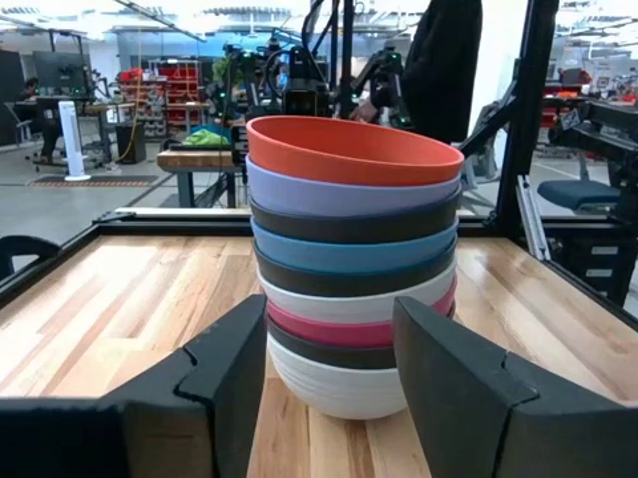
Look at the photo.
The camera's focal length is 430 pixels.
1. Give the depth of the surface at 156,88 relative to the camera. Use millimeters. A rough figure will do.
5132 millimetres
2. How far is the surface at 297,234 from where the picture was taken? Use millimeters. A rough figure will do.
256 millimetres
3. Depth-wise, which is further back, the surface at 387,227 or the surface at 65,94?
the surface at 65,94
